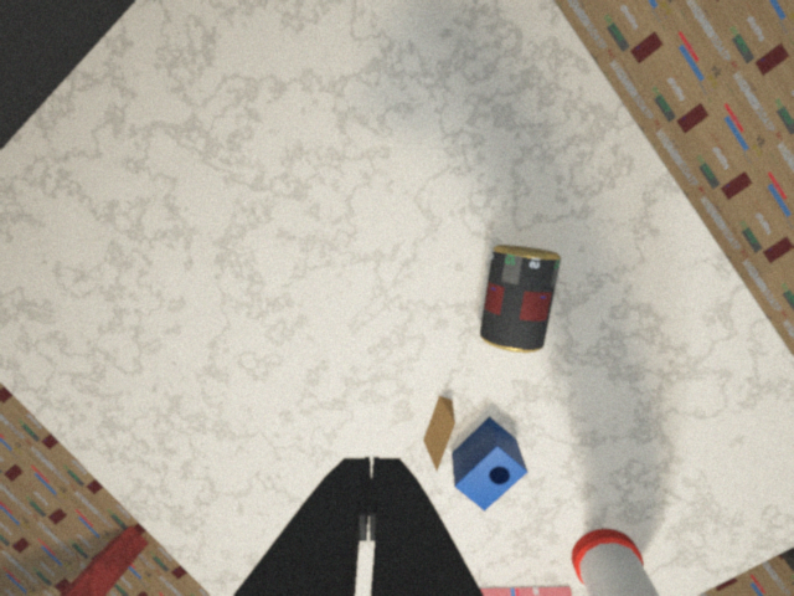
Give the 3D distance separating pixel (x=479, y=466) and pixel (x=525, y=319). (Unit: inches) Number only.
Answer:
7
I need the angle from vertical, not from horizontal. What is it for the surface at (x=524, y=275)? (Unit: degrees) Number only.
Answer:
80
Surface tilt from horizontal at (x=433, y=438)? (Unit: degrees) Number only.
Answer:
73
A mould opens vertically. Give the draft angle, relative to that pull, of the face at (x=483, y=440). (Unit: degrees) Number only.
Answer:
0
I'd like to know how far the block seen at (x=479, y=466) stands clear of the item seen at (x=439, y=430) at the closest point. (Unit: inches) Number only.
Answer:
1
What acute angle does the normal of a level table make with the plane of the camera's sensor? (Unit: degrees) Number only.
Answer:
76
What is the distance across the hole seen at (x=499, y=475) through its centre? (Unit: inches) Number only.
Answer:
1
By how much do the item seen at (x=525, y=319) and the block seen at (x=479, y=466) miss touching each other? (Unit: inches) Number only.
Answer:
5
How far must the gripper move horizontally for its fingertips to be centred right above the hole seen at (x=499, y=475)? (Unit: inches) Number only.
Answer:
10
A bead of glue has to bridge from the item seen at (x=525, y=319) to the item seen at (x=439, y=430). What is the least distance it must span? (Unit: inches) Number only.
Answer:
4
